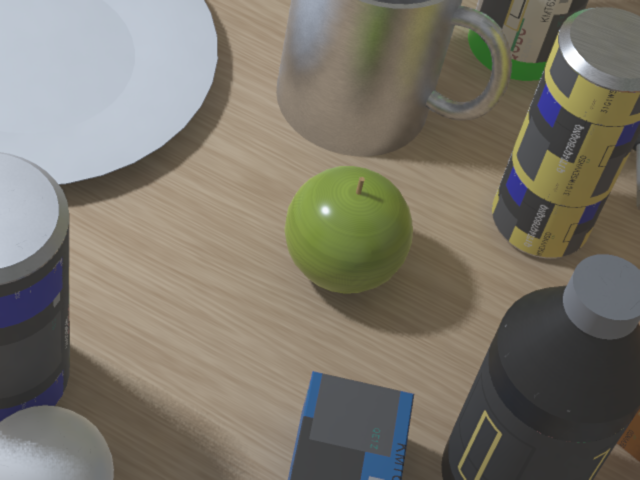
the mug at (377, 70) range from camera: 68 cm
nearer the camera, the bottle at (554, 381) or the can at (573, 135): the bottle
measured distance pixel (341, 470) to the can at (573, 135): 19 cm
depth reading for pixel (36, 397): 59 cm
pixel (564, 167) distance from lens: 65 cm
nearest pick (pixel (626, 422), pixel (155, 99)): pixel (626, 422)
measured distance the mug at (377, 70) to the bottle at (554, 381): 22 cm
